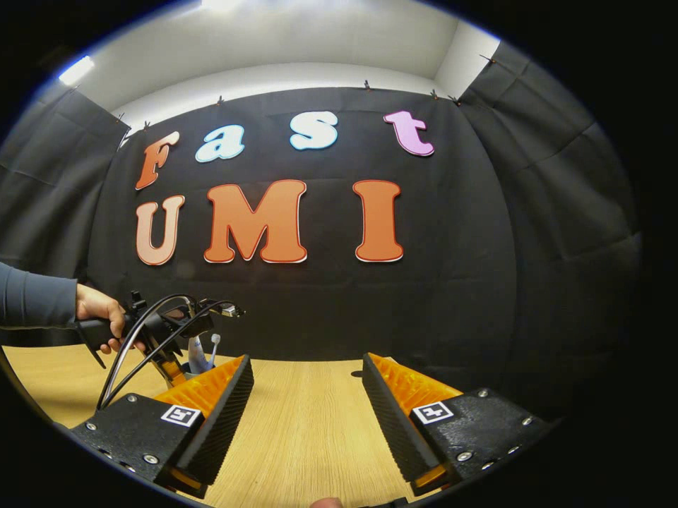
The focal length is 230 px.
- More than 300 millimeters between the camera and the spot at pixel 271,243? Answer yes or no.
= Yes
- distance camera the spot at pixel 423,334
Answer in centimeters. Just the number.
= 66.7
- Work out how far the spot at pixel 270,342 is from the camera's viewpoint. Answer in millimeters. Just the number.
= 689
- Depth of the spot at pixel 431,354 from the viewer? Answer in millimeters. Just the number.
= 653
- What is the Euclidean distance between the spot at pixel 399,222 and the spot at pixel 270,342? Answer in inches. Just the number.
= 24.5
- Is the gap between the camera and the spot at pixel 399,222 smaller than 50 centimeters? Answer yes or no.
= No
